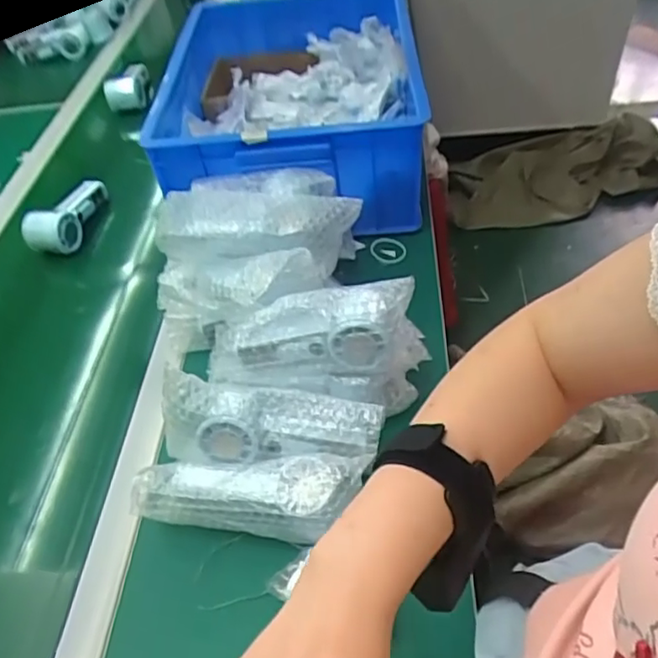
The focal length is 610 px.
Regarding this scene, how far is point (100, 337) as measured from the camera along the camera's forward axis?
2.335 ft

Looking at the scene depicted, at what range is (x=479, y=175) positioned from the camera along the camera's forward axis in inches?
82.19

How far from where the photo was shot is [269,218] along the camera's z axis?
63.0cm

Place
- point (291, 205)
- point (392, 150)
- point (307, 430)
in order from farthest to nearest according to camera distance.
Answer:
1. point (392, 150)
2. point (291, 205)
3. point (307, 430)

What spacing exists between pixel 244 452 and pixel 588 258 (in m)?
1.739

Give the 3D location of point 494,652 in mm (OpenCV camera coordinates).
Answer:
(107, 209, 386)

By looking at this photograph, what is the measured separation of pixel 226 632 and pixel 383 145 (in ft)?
1.773

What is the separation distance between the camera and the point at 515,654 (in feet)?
1.213

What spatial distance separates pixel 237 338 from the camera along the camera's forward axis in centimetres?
58.0

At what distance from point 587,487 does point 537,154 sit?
1.361m

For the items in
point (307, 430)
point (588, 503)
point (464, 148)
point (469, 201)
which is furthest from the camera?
point (464, 148)

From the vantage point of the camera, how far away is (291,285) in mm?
589

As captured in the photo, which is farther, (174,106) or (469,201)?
(469,201)

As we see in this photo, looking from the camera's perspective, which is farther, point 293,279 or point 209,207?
point 209,207

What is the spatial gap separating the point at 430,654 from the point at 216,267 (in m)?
0.435

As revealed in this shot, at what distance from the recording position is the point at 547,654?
0.286m

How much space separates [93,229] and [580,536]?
1.079m

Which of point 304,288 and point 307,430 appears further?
point 304,288

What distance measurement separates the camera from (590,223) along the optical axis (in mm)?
2074

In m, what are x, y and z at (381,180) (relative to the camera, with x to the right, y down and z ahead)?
(0.064, -0.183, 0.758)

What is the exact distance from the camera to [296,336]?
1.862ft

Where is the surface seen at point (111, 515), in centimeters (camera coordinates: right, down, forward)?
(-20.3, 17.4, 55.6)

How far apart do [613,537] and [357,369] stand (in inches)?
37.72
